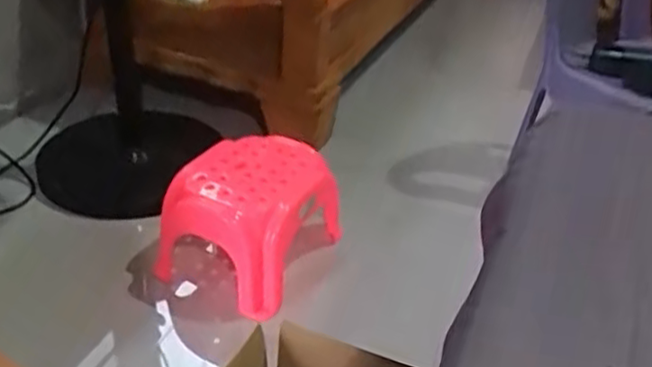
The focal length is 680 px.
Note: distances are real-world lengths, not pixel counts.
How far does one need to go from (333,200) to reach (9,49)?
0.958 meters

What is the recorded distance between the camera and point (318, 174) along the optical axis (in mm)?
1362

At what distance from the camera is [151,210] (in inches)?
62.34

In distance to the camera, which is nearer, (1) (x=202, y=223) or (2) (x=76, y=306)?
(1) (x=202, y=223)

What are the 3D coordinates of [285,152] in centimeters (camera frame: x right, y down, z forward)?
(-7.8, -5.9, 129.6)

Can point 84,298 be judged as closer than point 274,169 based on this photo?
No

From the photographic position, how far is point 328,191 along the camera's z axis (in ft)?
4.574

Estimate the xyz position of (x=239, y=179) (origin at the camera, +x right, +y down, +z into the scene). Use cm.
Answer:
(-15.7, -0.7, 124.3)

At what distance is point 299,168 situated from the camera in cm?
130.9

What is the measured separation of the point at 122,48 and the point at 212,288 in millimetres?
625

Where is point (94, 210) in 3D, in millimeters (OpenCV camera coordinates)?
(-567, 67, 1660)

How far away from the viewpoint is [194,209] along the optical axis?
1098mm

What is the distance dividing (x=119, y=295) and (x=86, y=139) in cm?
38.6

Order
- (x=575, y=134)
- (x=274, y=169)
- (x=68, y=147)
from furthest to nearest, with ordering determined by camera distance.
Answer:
(x=68, y=147), (x=274, y=169), (x=575, y=134)

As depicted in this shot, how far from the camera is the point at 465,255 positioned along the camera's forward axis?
5.427 ft

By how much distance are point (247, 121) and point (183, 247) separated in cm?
50.5

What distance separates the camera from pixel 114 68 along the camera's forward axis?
1.565 metres

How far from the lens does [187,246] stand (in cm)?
130.3

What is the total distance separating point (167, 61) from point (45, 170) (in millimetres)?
408

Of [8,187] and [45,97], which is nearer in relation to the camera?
[8,187]

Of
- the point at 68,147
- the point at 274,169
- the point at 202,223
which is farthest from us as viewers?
the point at 68,147

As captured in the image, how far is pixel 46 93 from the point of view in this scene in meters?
1.688

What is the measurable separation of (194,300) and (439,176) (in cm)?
69.0
